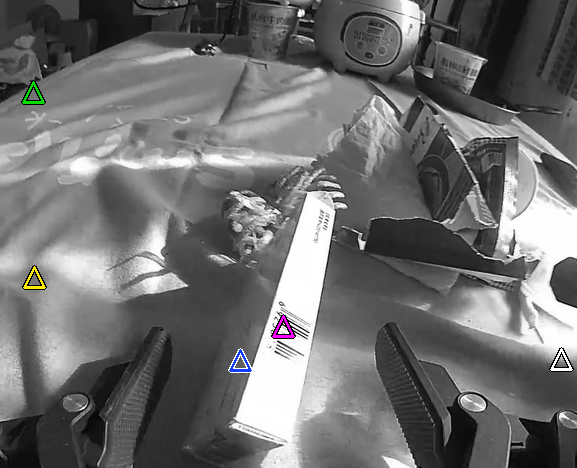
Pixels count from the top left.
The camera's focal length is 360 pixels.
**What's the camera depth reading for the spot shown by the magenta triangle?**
10 centimeters.

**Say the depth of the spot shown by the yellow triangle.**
It's roughly 15 centimeters from the lens.

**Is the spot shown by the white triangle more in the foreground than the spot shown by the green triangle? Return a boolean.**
true

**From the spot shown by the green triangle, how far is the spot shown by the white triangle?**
I'd say 57 centimeters.

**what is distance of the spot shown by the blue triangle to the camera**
The depth is 9 centimeters.

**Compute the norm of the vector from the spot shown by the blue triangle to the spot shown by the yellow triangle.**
Roughly 13 centimeters.

